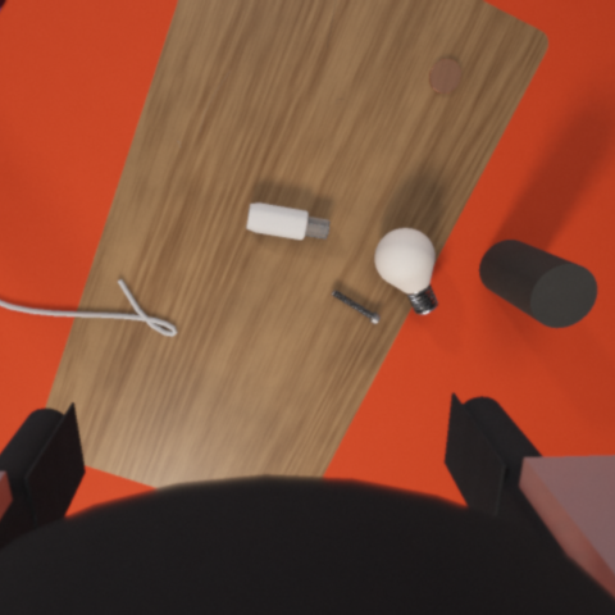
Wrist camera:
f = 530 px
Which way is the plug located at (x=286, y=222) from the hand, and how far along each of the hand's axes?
Right 18mm, then up 1mm, then forward 232mm.
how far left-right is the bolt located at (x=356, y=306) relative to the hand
Right 67mm.
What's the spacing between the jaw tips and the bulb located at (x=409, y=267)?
231mm.
